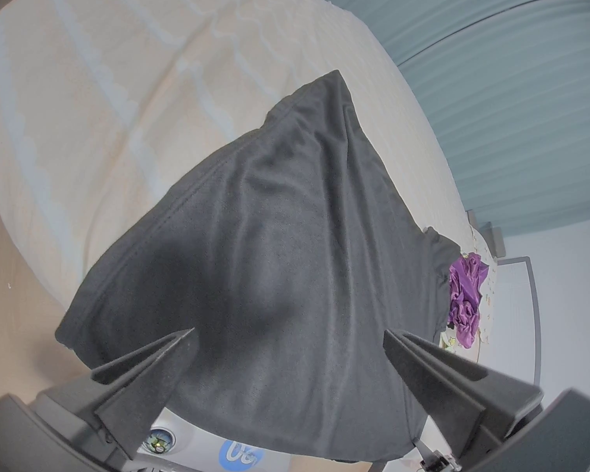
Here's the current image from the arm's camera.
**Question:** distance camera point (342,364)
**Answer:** Approx. 7.3 inches

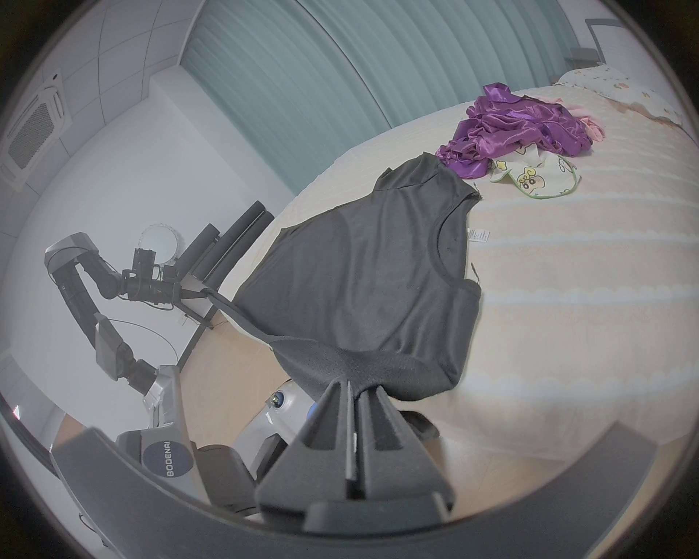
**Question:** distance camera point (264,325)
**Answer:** Approx. 12.8 inches

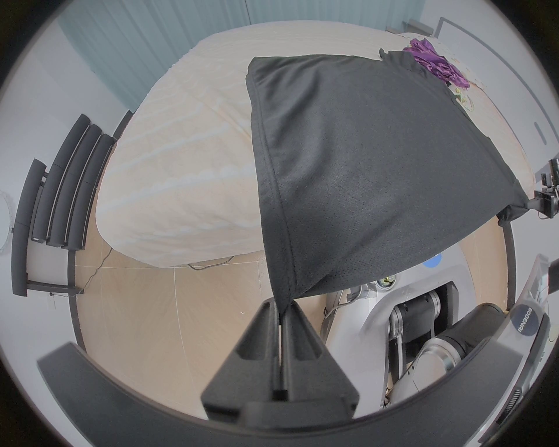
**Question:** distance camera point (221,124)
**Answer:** Approx. 7.6 inches

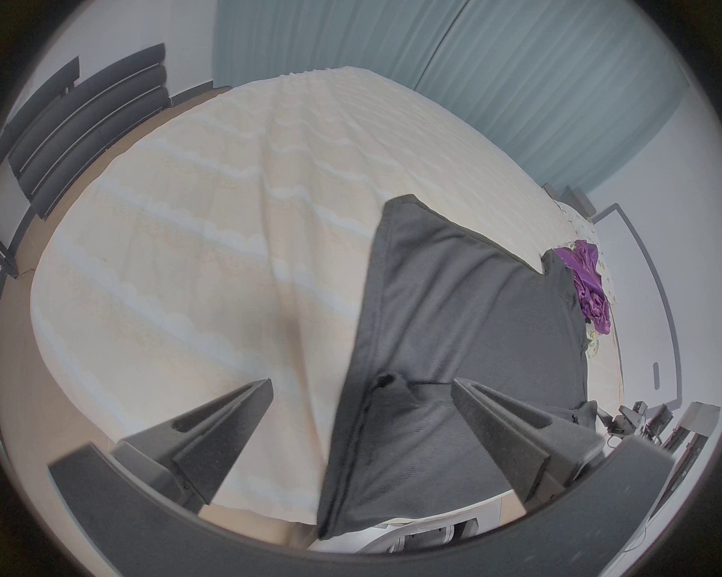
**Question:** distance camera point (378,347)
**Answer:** Approx. 5.6 inches

